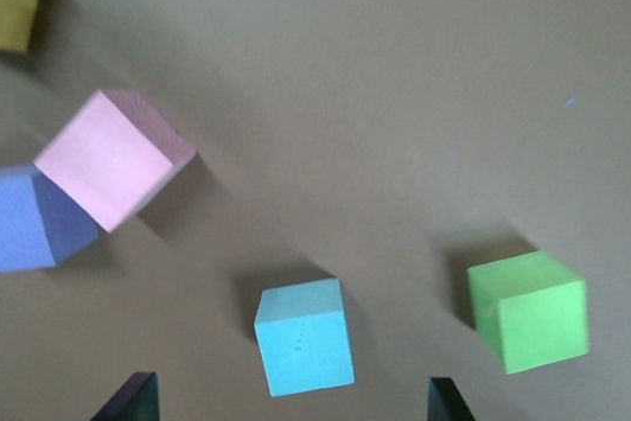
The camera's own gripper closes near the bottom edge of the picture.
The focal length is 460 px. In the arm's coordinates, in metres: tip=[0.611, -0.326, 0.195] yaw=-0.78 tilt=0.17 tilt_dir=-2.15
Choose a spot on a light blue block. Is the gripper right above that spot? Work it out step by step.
Light blue block: pixel (305, 337)
Where the gripper would land: (299, 241)
Offset right in the image ≈ 0.003 m
Offset up in the image ≈ -0.052 m
Image right, in the arm's axes = (cos(yaw), sin(yaw)) = (cos(-0.78), sin(-0.78)) = (0.711, -0.703)
Image up, in the arm's axes = (-sin(yaw), cos(yaw)) = (0.703, 0.711)
Move = offset right × image right + offset up × image up = 0.003 × (0.711, -0.703) + (-0.052) × (0.703, 0.711) = (-0.034, -0.039) m
Target = tip + move = (0.611, -0.326) + (-0.034, -0.039) = (0.577, -0.365) m
Length of the move = √((-0.034)² + (-0.039)²) = 0.052 m
Lined up (within 0.02 m)? 0.052 ≥ 0.02, so no
